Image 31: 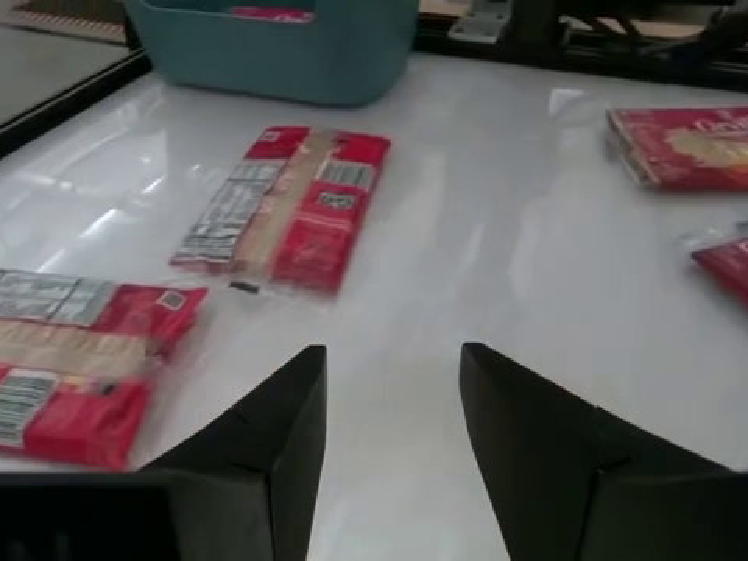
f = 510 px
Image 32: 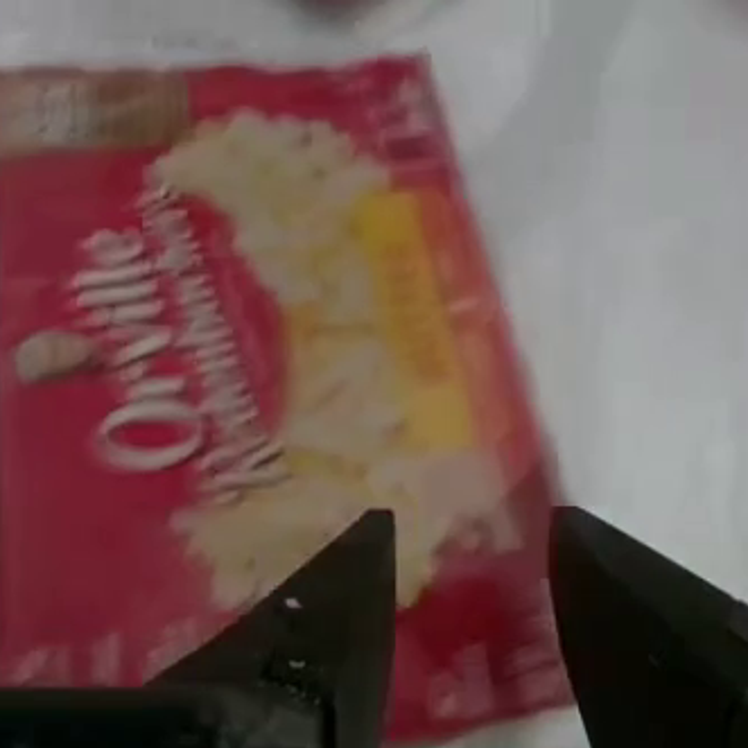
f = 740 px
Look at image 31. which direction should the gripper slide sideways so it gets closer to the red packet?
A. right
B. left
A
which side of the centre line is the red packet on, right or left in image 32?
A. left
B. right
A
